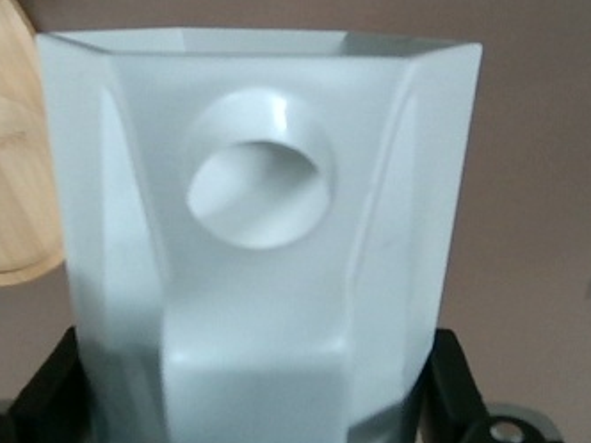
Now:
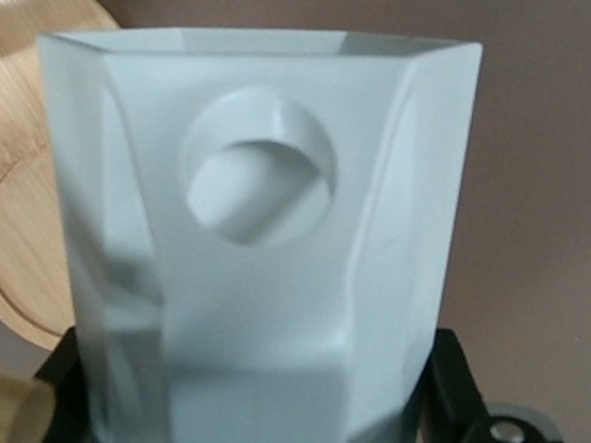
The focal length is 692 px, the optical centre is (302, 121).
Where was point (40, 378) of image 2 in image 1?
on the gripper
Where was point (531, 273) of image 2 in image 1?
hidden
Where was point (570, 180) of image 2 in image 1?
hidden
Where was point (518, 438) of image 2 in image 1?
on the gripper
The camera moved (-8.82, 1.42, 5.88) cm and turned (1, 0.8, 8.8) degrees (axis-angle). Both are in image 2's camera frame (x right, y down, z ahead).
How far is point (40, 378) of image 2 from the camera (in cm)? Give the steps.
Same point in image 1: it moves with the camera, so can't triangulate
Depth by eye ≈ 12.7 cm
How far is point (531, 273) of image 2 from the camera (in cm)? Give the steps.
Same point in image 1: hidden, so can't triangulate
Depth by eye ≈ 42.1 cm
